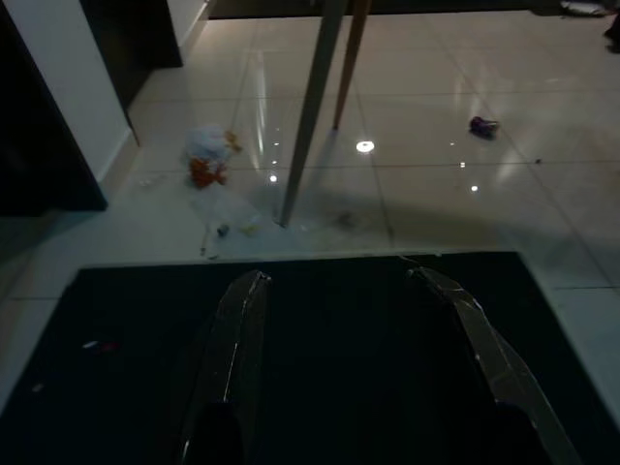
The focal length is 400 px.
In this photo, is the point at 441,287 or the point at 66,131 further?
the point at 66,131

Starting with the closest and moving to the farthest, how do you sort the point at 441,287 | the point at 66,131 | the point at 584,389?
the point at 441,287
the point at 584,389
the point at 66,131

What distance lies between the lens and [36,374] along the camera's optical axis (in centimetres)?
85.4

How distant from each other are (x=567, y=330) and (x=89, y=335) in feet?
3.596

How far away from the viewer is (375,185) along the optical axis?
4.096ft

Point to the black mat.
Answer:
[320,292]

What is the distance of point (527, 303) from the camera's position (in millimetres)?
953

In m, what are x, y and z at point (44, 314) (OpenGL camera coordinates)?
(-0.646, -0.199, -0.945)

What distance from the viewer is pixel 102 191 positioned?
45.38 inches

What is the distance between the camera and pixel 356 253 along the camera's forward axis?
3.473ft

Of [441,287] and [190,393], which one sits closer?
[190,393]

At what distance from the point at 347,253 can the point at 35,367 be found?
0.763 meters

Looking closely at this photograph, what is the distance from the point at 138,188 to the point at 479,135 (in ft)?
3.881

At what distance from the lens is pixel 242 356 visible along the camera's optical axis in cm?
7.7

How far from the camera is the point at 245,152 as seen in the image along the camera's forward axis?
4.470 ft

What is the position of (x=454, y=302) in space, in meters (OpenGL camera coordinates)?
(0.030, -0.015, -0.084)

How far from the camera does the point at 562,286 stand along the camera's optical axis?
38.92 inches

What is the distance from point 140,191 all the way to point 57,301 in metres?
0.405

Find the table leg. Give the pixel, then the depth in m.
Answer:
(312, 108), 0.909 m
